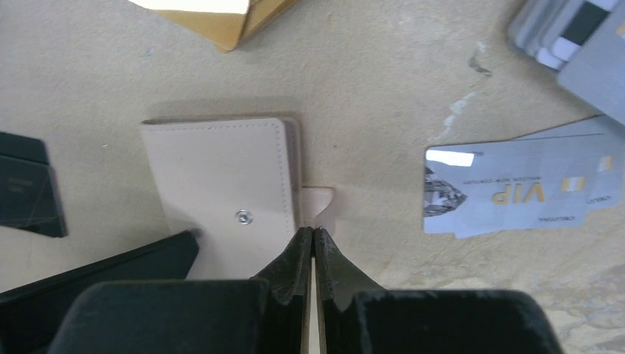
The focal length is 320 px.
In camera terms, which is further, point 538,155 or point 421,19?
point 538,155

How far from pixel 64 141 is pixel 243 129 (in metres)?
0.11

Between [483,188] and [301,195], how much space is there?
3.88 inches

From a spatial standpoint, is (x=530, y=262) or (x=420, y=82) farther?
(x=530, y=262)

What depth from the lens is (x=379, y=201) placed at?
18.1cm

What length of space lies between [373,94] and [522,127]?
0.249ft

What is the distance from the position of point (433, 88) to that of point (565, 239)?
122 mm

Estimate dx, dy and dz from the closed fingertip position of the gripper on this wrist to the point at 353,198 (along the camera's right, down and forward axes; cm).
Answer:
(2.2, -1.7, 3.3)

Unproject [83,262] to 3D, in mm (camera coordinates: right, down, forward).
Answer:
(-163, 56, 219)

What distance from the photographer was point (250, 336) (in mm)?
30

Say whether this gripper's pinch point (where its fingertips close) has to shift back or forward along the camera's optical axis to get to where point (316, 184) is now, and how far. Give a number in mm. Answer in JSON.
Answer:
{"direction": "forward", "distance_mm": 31}

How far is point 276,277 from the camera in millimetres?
85

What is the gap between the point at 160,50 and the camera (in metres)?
0.15

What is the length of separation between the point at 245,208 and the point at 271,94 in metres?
0.06

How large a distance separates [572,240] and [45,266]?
0.34 m

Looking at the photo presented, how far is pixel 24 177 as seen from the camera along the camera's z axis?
0.19 m

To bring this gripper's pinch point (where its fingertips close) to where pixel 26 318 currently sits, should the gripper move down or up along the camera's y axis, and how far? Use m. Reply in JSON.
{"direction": "down", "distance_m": 0.025}

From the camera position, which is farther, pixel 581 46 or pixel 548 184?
pixel 548 184

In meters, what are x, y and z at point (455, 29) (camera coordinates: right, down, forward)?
(0.060, -0.066, 0.139)

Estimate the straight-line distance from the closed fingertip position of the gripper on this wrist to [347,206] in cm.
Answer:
4.2

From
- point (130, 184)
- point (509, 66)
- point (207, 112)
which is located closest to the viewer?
point (509, 66)

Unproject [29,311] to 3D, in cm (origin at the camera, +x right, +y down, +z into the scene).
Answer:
(-10.8, 4.9, 11.8)

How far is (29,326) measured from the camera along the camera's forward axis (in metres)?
0.12

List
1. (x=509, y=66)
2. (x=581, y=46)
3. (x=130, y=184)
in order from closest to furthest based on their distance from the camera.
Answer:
(x=581, y=46) < (x=509, y=66) < (x=130, y=184)

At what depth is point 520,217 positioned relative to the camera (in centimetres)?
17.7

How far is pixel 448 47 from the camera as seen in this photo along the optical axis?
142 millimetres

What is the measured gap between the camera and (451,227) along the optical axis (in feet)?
0.60
